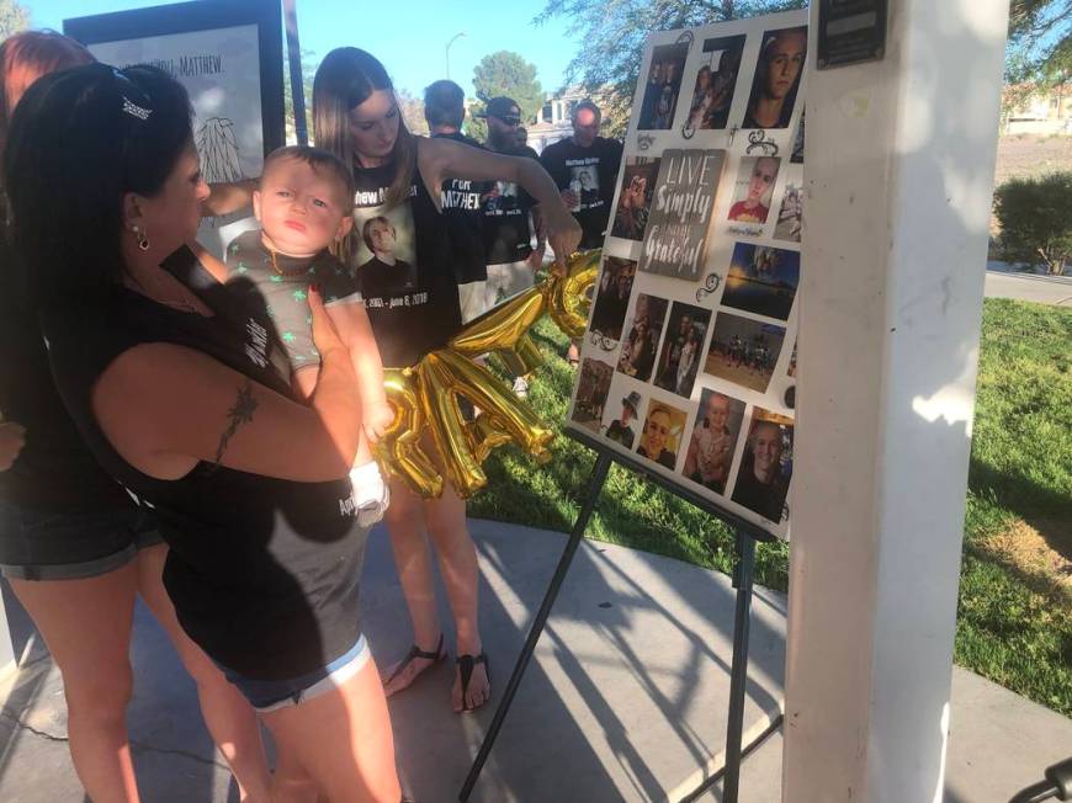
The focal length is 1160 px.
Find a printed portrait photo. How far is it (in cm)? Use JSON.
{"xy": [765, 466], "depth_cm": 190.4}
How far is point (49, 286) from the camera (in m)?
1.66
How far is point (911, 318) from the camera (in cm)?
150.2
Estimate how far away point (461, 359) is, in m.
2.28
